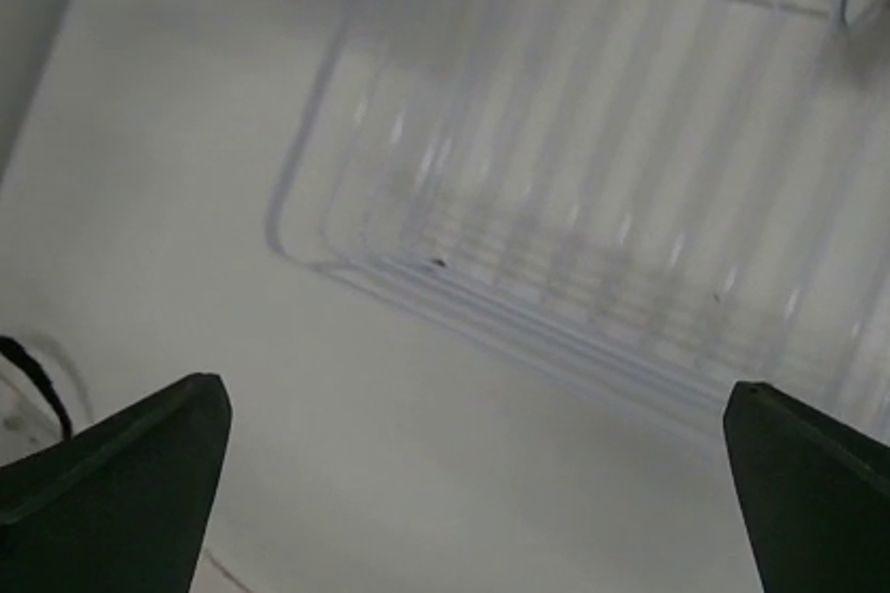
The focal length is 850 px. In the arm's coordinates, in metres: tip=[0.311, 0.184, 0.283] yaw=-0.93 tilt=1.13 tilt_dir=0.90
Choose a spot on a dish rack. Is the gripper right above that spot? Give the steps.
Dish rack: pixel (602, 140)
Going straight down, the gripper lands at: (772, 431)
Offset right in the picture ≈ -0.079 m
Offset up in the picture ≈ 0.162 m
Picture right, in the arm's axes = (cos(yaw), sin(yaw)) = (cos(-0.93), sin(-0.93)) = (0.598, -0.802)
Picture up, in the arm's axes = (-sin(yaw), cos(yaw)) = (0.802, 0.598)
Move = offset right × picture right + offset up × picture up = -0.079 × (0.598, -0.802) + 0.162 × (0.802, 0.598) = (0.083, 0.160) m
Target = tip + move = (0.311, 0.184) + (0.083, 0.160) = (0.394, 0.344) m
Distance to move = √(0.083² + 0.160²) = 0.180 m
Lined up (within 0.02 m)? 0.180 ≥ 0.02, so no
